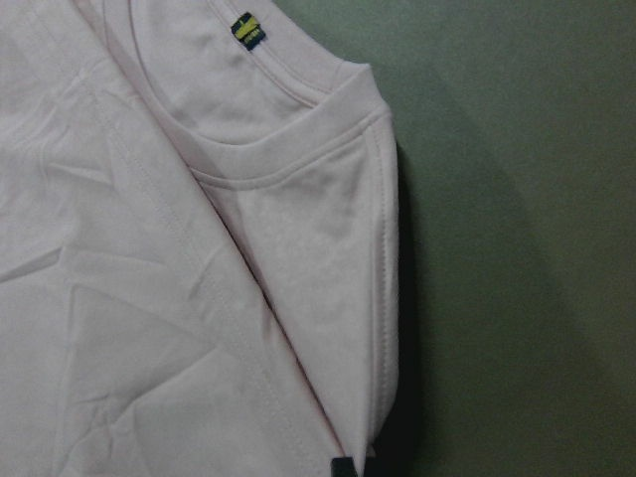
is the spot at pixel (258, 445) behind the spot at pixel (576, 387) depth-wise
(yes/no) yes
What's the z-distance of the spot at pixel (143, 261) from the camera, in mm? 237 mm
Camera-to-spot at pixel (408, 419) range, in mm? 198 mm
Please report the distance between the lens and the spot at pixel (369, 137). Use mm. 187 mm
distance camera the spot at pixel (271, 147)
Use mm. 209 mm
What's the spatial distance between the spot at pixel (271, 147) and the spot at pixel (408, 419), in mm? 134 mm
